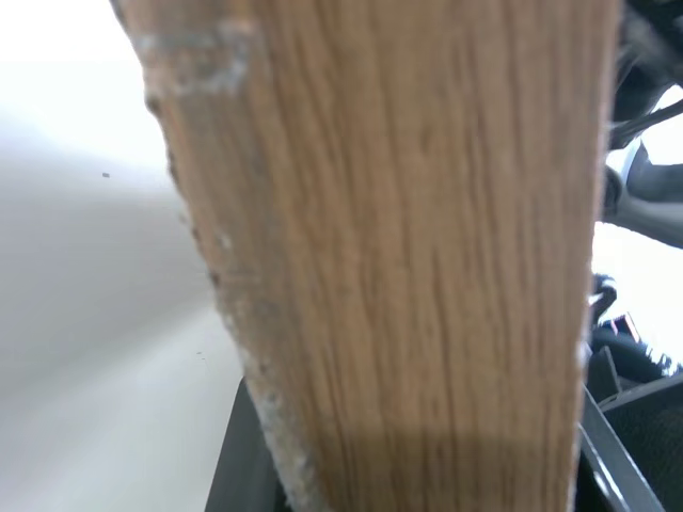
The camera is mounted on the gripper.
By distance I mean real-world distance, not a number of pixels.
The distance of the spot at x=462, y=29 from the spot at x=245, y=477 is about 0.06m.
Taking depth into account, the spot at x=470, y=33 and the spot at x=239, y=207 are 0.03m apart.
The camera's distance to the spot at x=343, y=162 comes out to 0.05m.
Looking through the camera, the spot at x=245, y=477 is about 0.06m away.
The depth at the spot at x=470, y=33 is 0.04m.
As the crow flies, the spot at x=343, y=162 to the spot at x=371, y=74 is 0.01m.
From the viewpoint of this photo, the spot at x=239, y=207 is 0.05m away.
